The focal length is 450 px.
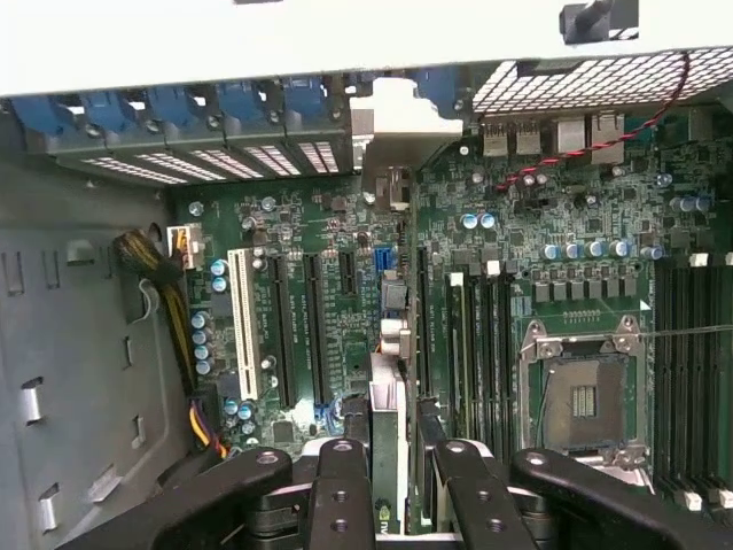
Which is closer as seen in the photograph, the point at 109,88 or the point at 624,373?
the point at 109,88

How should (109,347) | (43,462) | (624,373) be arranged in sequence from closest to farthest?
1. (43,462)
2. (109,347)
3. (624,373)

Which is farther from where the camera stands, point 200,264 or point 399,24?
point 200,264

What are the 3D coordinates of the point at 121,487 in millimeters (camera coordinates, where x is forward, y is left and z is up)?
(193, 107, -92)

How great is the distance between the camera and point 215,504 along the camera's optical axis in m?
0.084

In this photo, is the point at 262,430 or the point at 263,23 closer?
the point at 263,23

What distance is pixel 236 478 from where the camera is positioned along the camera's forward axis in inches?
3.58

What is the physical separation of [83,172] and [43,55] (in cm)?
8.3

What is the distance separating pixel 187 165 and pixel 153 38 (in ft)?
0.300

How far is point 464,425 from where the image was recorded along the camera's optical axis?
26.8 centimetres

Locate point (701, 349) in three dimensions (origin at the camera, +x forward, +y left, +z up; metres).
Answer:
(0.267, -0.200, -0.045)

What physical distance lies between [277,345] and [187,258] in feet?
0.227

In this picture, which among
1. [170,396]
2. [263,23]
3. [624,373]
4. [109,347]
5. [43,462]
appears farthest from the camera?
[624,373]

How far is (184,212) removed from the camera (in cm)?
25.9

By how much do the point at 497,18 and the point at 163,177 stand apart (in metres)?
0.171

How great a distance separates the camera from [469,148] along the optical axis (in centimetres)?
25.3

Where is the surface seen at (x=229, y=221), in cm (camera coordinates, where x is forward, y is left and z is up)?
(25.9, 7.8, 3.1)

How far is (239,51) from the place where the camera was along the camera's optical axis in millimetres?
108

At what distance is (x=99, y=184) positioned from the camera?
192 millimetres

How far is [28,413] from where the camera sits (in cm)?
14.4

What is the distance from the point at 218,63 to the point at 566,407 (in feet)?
0.848

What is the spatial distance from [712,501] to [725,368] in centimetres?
7.8

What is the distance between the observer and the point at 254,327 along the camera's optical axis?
0.256 metres
